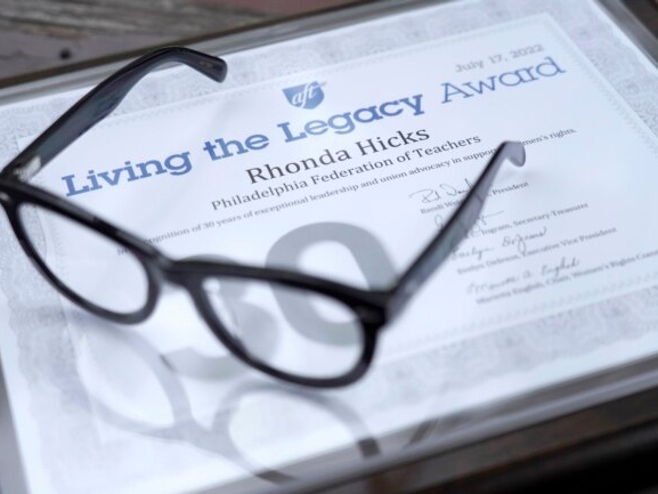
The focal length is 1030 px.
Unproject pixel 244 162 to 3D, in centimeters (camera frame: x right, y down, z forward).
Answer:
(-3, -3, 40)

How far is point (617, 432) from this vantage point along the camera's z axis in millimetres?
330

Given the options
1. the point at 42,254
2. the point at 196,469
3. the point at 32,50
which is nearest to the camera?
the point at 196,469

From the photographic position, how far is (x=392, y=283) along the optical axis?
333 millimetres

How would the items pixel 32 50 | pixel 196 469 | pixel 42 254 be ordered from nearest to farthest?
pixel 196 469 < pixel 42 254 < pixel 32 50

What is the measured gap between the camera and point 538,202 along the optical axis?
39 cm

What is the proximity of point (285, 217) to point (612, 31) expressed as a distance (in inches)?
7.0

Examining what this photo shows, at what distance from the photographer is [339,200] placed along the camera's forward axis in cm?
39

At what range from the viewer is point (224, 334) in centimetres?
33

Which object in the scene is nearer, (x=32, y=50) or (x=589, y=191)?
(x=589, y=191)

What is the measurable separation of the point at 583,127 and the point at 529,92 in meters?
0.03

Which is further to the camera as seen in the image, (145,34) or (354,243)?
(145,34)

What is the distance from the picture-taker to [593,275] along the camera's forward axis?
365 millimetres

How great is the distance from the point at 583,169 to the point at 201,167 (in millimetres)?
148

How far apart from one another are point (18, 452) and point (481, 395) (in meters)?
0.15

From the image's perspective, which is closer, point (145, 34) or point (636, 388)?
point (636, 388)

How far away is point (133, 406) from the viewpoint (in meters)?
0.33

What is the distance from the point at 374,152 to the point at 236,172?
0.18 feet

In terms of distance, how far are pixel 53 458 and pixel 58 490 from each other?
1cm

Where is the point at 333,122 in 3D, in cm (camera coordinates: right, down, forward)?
(0, -5, 42)

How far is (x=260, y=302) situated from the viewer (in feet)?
1.18

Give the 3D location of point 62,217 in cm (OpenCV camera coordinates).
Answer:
(-9, -1, 36)

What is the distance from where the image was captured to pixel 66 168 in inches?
15.8
